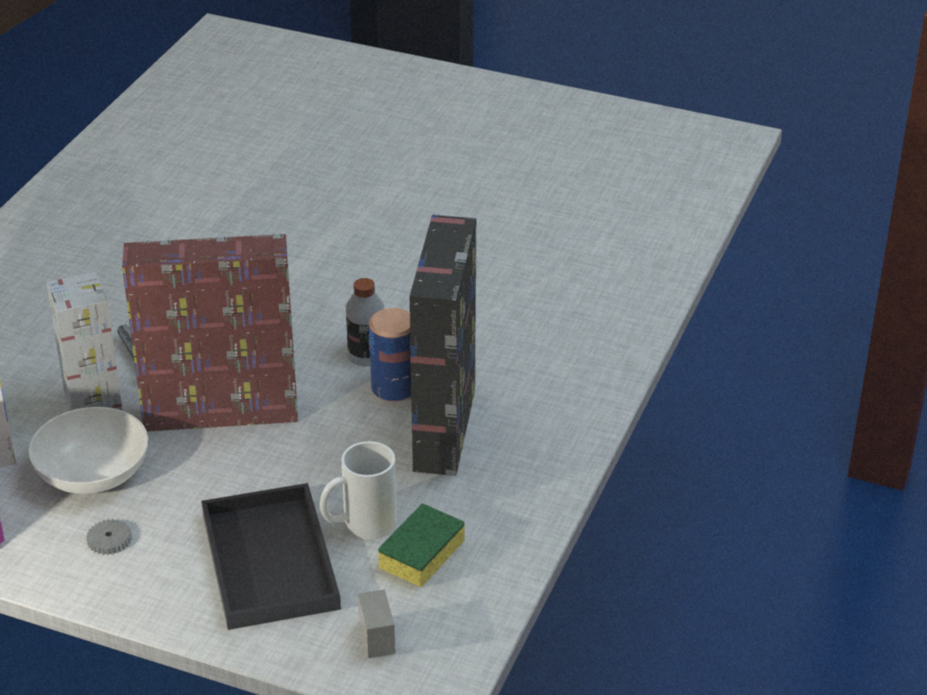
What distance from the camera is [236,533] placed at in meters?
2.48

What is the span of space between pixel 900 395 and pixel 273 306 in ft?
5.61

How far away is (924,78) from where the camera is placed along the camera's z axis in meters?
3.40

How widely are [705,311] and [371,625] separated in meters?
2.29

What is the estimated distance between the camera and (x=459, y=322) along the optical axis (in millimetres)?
2446

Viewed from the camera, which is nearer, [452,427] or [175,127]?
[452,427]

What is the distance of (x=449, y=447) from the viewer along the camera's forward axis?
2.54 metres

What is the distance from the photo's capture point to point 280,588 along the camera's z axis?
240.4 cm

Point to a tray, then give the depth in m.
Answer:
(269, 556), 2.450 m

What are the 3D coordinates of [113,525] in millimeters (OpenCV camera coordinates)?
(-452, 230, 2484)

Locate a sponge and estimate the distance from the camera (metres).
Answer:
(421, 544), 2.422 metres

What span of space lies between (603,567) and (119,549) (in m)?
1.52

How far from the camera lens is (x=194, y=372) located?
2591 millimetres

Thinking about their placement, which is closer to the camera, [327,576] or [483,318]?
[327,576]

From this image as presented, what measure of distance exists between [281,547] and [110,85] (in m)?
3.04

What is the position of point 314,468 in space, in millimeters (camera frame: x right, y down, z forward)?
(-201, 163, 2588)

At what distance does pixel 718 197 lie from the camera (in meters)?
3.11

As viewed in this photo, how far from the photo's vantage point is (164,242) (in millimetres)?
2518
